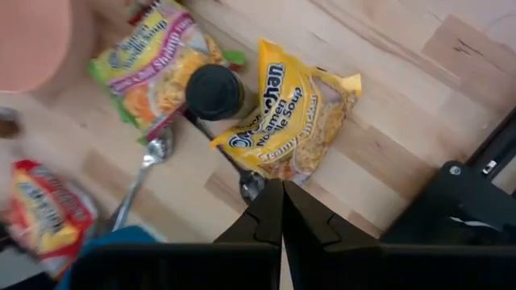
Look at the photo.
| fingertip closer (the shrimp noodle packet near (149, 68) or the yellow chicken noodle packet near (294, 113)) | yellow chicken noodle packet |
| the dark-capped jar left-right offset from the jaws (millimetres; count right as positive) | -44 |
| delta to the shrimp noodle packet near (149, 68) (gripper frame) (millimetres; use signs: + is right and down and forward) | (-123, -36, 186) |
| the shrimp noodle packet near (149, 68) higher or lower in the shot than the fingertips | higher |
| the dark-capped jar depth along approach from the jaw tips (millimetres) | 107 |
